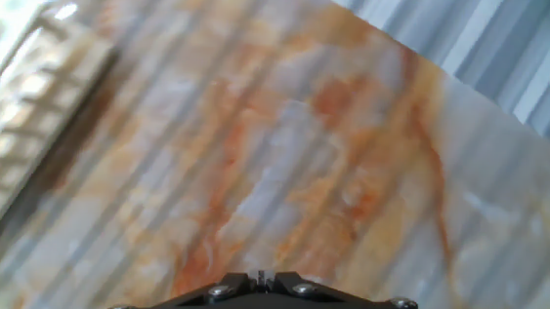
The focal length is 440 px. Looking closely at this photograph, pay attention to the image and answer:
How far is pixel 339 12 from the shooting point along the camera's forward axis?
1.377 feet

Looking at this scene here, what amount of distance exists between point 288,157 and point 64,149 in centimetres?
20.6

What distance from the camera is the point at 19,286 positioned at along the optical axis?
40.0cm

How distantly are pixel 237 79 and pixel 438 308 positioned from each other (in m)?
0.283

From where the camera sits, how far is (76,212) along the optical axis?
404 millimetres

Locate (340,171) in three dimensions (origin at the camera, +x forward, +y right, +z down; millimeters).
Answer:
(414, 61, 16)

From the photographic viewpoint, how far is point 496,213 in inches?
16.47

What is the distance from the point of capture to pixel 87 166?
0.405m

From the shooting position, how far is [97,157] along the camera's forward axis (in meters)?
0.406

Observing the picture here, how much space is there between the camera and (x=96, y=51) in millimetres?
397

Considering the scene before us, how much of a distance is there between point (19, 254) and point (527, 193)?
18.65 inches

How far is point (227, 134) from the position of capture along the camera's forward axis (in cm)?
41.1

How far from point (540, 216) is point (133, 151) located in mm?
386

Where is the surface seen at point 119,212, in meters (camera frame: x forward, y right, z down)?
(0.405, -0.143, 0.054)

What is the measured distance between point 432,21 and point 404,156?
0.132 metres

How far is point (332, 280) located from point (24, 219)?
28.7cm

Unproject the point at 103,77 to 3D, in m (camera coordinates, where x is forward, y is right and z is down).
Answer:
(0.409, -0.159, -0.071)

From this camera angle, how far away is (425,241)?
41.5 centimetres
